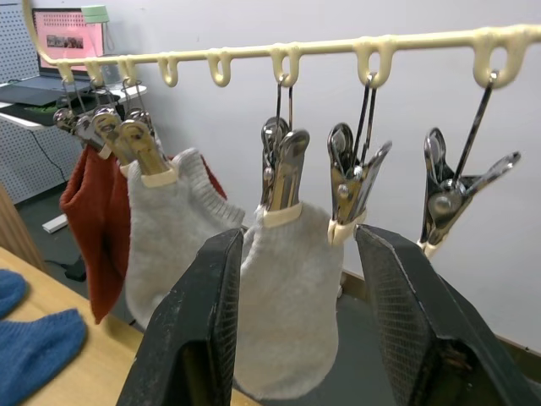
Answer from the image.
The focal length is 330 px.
So how far away from us is point [392, 250] in this picture? (Unit: inches) Round it.
Looks like 3 in.

If you measured straight from point [347, 188] to point [117, 375] with a ruler, what would you get? (Unit: inches) Round it.
Estimated: 11 in.

does point [79, 393] sit further than 6 in away from the lens
Write 1 for yes and 0 for no.
1

Along the viewing direction, how far away is point [464, 151]? (Unit: inches) Round it.
I'd estimate 5 in.

